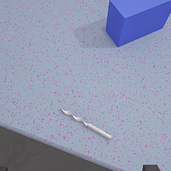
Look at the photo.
What's the range from the camera to the spot at pixel (167, 121)? (in inches) Reply in plain English.
I'd estimate 7.4 in.
Could you check which is nearer to the camera, the spot at pixel (14, 139) or the spot at pixel (105, 120)? Reply in plain English.
That would be the spot at pixel (105, 120).
Compute the depth of the block at (136, 18) in camera coordinates. (in inches) Reply in plain English.
7.8 in or so.
I need the actual distance from the spot at pixel (112, 12) to the block at (136, 18), not the on-screen one. (in inches) Reply in plain English.
It comes to 1.1 in.
What's the depth of the spot at pixel (103, 52) in this frame? (in inches) Reply in plain English.
About 8.9 in from the camera.
How far from the camera would you say the spot at pixel (119, 68) is? (in inches) Reply in plain English.
8.5 in.
Need depth of the spot at pixel (44, 3) from the camera. (in inches) Reply in plain English.
About 10.5 in.
Say how far the spot at pixel (14, 139) is from the spot at pixel (103, 52). (in inches) Reply in plain English.
Estimated: 35.4 in.
